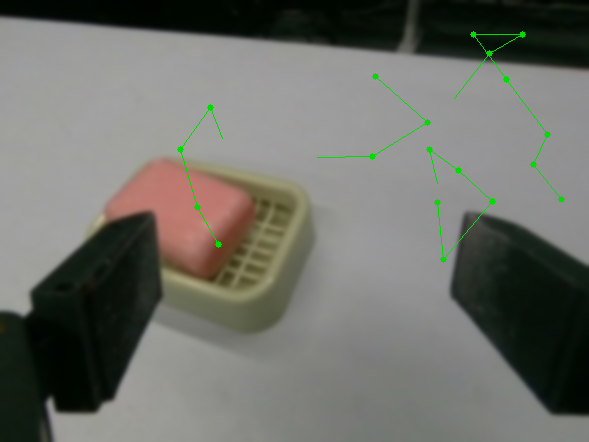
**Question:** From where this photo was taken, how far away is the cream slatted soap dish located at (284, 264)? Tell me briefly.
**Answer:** Estimated at 8.2 inches.

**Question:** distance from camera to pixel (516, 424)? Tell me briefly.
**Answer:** 7.1 inches.

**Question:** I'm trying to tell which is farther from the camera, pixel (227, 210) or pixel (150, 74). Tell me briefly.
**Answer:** Pixel (150, 74), I'd say.

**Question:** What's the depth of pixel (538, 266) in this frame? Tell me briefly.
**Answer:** It's 3.0 inches away.

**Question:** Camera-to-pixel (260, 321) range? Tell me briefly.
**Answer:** About 8.2 inches from the camera.

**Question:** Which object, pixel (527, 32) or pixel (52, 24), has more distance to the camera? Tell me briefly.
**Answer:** Pixel (527, 32) is farther.

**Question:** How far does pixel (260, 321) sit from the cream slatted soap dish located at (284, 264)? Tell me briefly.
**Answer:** Somewhere around 1.3 inches.

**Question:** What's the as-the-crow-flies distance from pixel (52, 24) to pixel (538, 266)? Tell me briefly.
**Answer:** About 23.9 inches.

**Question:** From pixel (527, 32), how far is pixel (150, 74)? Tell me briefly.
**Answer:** I'd say 65.2 inches.

